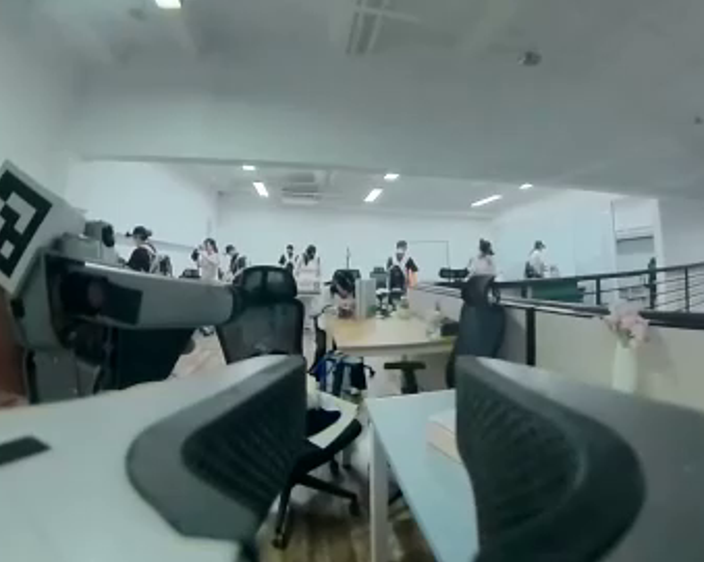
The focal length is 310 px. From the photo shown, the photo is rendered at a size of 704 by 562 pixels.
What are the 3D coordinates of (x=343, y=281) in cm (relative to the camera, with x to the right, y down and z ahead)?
(-7.5, 0.3, 285.1)

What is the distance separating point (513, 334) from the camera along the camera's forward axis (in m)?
1.429

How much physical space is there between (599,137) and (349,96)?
3220 millimetres

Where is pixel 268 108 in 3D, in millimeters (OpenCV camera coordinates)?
(-837, -1612, 2638)

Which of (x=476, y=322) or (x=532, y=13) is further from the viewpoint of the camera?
(x=532, y=13)

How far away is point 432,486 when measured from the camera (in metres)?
0.609

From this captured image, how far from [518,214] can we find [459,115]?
9.129ft

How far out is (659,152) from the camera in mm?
3012

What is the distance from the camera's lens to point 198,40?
230.1 cm

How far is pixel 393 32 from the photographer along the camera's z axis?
93.95 inches

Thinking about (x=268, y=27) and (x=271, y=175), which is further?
(x=271, y=175)

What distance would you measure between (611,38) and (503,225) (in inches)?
132.60

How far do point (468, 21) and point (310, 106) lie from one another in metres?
1.794

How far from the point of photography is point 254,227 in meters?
4.947

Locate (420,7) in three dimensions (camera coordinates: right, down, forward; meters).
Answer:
(0.587, -2.419, 2.035)

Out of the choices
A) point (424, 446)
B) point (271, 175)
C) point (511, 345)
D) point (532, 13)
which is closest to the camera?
point (424, 446)

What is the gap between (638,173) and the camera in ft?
10.306

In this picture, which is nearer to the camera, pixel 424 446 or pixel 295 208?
pixel 424 446

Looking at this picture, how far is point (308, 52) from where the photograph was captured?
2.605 metres

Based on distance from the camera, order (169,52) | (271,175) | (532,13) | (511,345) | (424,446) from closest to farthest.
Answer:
(424,446)
(511,345)
(532,13)
(169,52)
(271,175)

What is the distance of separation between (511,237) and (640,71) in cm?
326.6

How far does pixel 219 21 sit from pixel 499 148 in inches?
125.41

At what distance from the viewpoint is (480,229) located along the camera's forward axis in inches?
205.70
